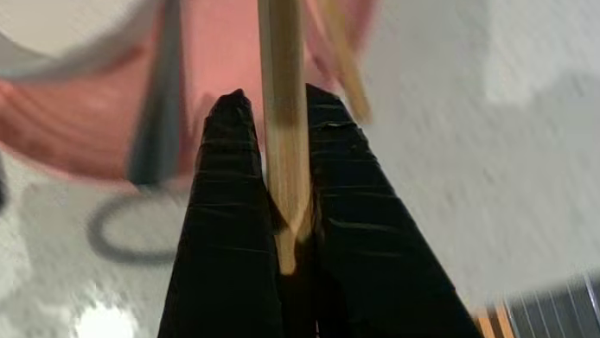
Judging by eye, point (52, 43) is 9 inches from the camera.
Between point (370, 27) and point (584, 115), the distance is 4 inches.
Measured from the camera, point (153, 277) is 9 inches away.
From point (153, 277) to point (52, 43) it is 4 inches.
Along the camera's viewing axis, point (9, 86) is 9 inches out.
